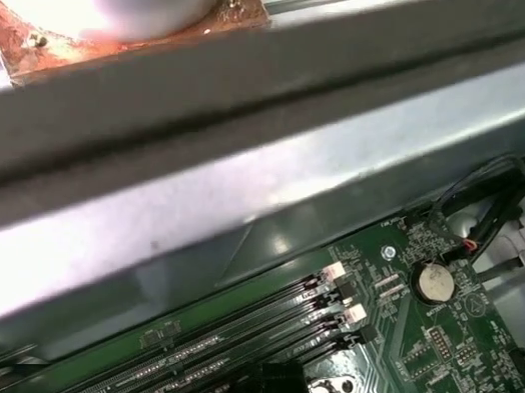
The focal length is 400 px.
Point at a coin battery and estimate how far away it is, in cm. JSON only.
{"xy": [431, 279], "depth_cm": 20.0}
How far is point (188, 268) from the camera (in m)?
0.109
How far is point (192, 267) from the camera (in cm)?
11.0
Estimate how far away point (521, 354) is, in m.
0.202
